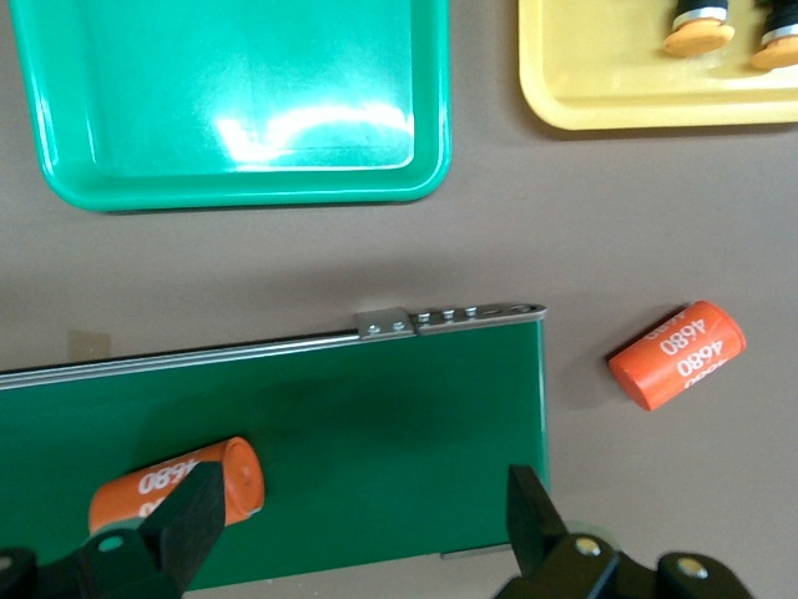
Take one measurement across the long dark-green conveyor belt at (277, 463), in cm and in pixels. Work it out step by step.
Physical span: about 15.3 cm
Opposite edges: (260, 342), (294, 574)
Apparent span = sqrt((294 - 260)^2 + (574 - 342)^2) = 234 px
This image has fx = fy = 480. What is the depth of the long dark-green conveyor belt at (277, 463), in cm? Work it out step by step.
Distance = focal length * physical span / apparent span = 480 * 15.3 / 234 = 31.4 cm
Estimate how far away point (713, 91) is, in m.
0.338
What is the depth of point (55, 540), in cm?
29.1
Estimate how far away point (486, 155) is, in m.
0.335
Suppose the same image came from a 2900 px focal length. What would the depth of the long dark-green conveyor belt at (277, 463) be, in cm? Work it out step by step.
Distance = focal length * physical span / apparent span = 2900 * 15.3 / 234 = 189.6 cm
